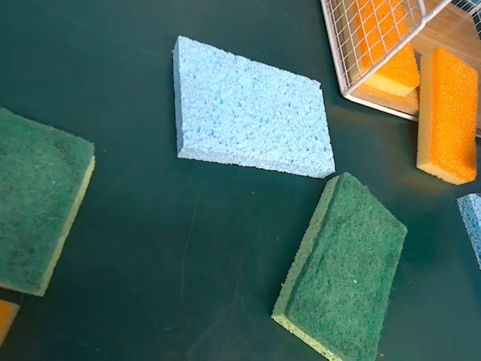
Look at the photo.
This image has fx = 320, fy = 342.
Tell me how long the green sponge @ (x=330, y=305) is, end to end.
109mm
